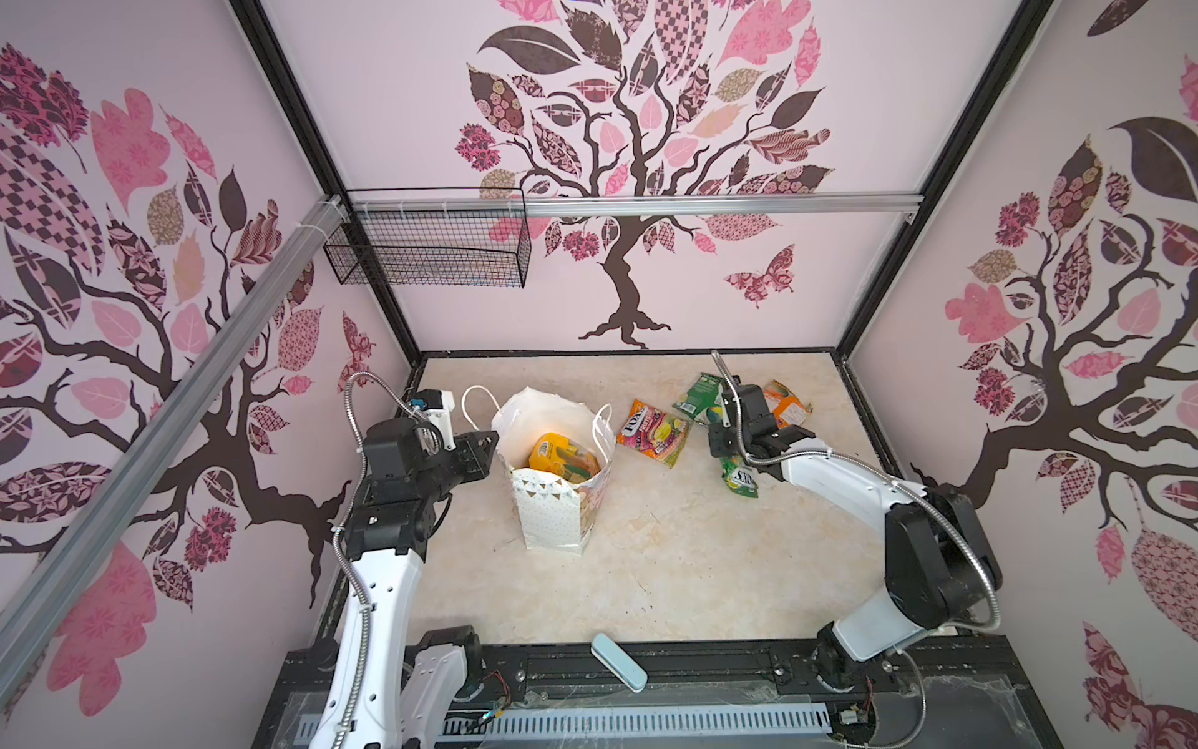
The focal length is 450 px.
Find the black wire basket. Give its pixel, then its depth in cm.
(483, 233), 95.6 cm
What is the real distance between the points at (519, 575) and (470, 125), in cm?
84.8
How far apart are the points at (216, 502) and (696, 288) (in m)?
1.020
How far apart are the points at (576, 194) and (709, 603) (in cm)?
84.5
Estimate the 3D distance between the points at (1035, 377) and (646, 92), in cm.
80.4
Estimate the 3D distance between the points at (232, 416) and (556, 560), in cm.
58.1
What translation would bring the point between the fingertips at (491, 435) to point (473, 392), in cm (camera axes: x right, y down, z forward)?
-1.4, -7.1, -5.2
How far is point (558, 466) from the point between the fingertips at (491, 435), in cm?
16.8
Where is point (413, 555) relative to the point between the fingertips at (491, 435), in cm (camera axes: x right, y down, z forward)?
-1.8, 10.8, -25.2
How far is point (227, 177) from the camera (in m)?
0.658
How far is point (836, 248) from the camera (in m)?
1.080
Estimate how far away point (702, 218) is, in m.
0.995
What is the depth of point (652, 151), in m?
0.881
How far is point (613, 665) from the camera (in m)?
0.729
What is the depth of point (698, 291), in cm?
115.6
